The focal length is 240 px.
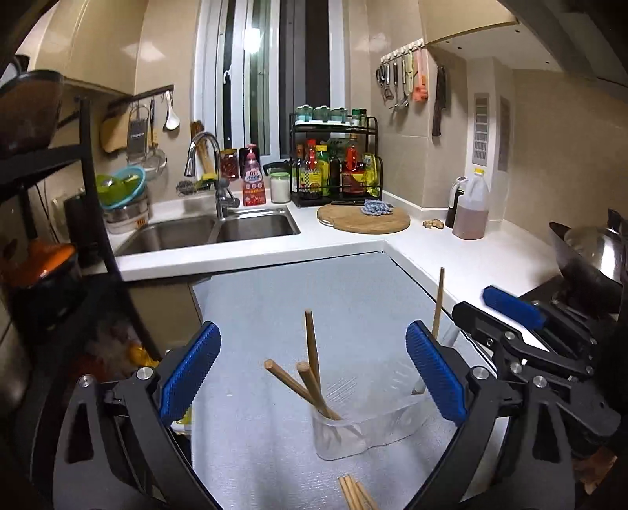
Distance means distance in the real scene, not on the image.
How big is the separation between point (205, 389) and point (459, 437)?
0.382m

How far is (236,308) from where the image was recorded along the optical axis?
0.496m

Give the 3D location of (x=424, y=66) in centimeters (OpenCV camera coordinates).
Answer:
(38.6, -66.2, 58.5)

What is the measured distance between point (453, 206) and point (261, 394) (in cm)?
81.4

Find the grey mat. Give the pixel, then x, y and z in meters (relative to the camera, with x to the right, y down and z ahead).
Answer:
[274,297], at (-0.089, 0.095, 0.528)

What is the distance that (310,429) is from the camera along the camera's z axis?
0.863ft

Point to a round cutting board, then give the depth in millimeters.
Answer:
(362, 219), 812 millimeters

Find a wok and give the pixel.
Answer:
(570, 260)

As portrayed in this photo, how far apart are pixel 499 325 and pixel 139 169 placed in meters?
1.238

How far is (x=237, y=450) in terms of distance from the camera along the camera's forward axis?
22.6cm

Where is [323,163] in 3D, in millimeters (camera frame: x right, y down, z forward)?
(37, -398, 995)

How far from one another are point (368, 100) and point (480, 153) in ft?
2.039

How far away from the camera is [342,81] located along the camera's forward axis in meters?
1.004

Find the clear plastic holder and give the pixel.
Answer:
(364, 431)

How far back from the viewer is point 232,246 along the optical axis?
664 millimetres

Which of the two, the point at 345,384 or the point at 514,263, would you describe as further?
the point at 514,263

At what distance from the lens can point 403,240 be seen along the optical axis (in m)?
0.700

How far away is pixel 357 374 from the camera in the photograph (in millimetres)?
347

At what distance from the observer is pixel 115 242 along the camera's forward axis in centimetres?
72.4

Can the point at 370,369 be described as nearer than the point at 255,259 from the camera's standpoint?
Yes

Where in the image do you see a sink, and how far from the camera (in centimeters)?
[220, 232], 85.8 centimeters

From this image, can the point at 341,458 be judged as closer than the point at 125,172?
Yes
